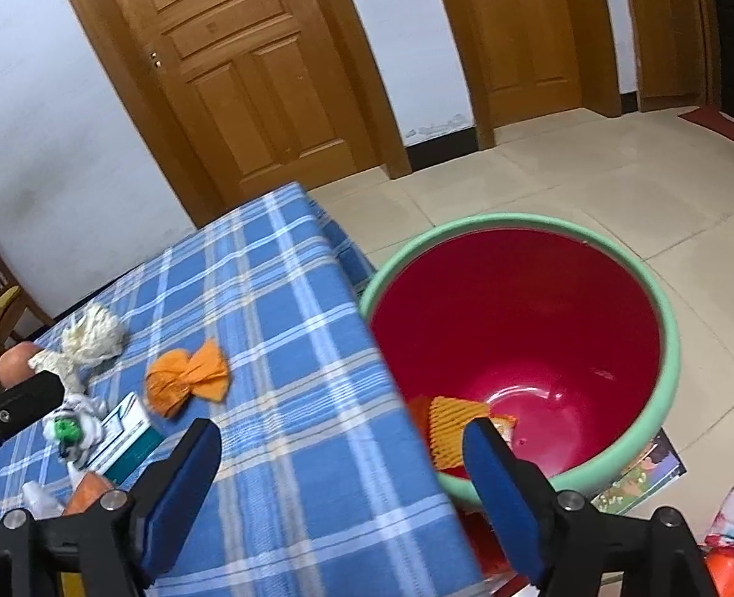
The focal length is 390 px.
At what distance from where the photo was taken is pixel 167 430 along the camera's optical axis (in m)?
0.238

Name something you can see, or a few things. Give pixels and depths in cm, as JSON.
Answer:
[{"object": "red tub", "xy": [527, 338], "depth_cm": 40.9}]

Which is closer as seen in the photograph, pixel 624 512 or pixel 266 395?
pixel 266 395

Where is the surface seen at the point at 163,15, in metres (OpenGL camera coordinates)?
(-0.839, 1.247, -1.146)

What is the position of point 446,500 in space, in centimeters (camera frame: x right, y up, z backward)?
(3.9, -9.4, -16.0)

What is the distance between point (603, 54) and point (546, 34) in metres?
0.330

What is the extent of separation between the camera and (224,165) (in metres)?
1.661

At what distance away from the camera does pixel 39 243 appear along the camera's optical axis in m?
1.334

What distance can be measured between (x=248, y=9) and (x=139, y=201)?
968 millimetres

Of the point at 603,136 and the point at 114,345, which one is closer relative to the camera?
the point at 114,345

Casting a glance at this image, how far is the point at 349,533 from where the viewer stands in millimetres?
157

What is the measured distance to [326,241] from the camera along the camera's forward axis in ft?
1.147

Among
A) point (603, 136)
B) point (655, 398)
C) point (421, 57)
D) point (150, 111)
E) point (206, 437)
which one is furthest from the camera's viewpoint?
point (603, 136)

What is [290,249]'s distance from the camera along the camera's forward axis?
35.2cm

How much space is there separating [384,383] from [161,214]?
1622 millimetres

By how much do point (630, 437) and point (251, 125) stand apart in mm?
1786

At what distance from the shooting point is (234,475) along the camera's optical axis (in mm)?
197

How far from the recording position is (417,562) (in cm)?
13.9
